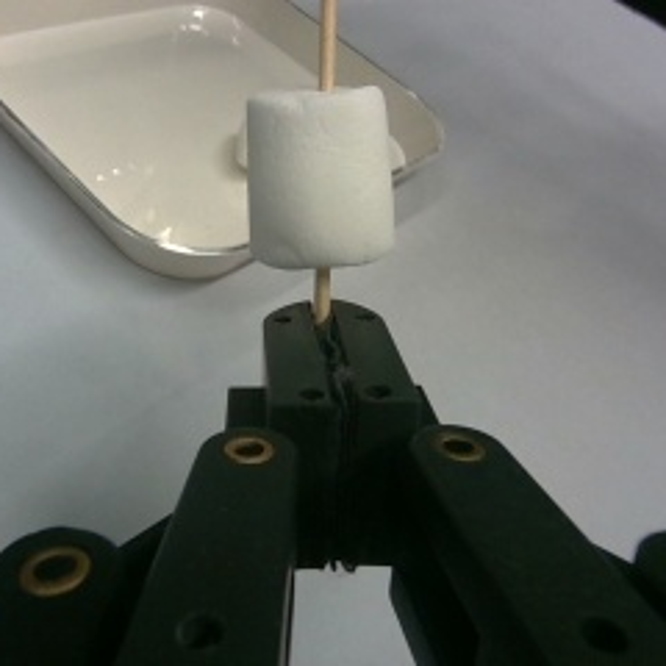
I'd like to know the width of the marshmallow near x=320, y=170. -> About 2.1 centimeters.
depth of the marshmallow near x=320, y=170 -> Looks like 8.8 centimeters.
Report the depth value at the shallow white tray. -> The camera is 23.3 centimeters from the shallow white tray.
